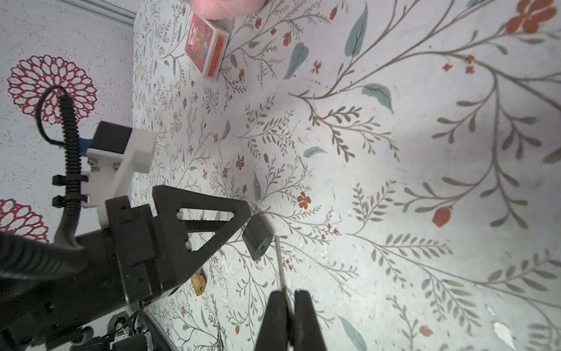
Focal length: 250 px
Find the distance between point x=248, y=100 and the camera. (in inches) Approx. 10.6 in
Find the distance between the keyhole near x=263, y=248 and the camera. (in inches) Approx. 9.4 in
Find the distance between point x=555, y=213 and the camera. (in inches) Approx. 3.9 in
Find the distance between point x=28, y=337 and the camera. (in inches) Approx. 6.1 in
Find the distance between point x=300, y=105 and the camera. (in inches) Approx. 8.2 in
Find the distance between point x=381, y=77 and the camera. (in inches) Approx. 6.1 in
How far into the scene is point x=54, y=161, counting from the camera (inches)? Approx. 26.3 in
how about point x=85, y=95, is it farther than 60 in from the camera No
